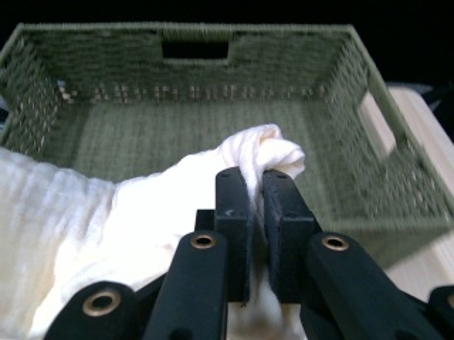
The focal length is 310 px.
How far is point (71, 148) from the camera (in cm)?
37.8
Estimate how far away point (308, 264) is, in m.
0.069
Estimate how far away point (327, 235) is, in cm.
7.1
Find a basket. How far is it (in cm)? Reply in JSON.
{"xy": [407, 191], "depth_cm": 26.6}
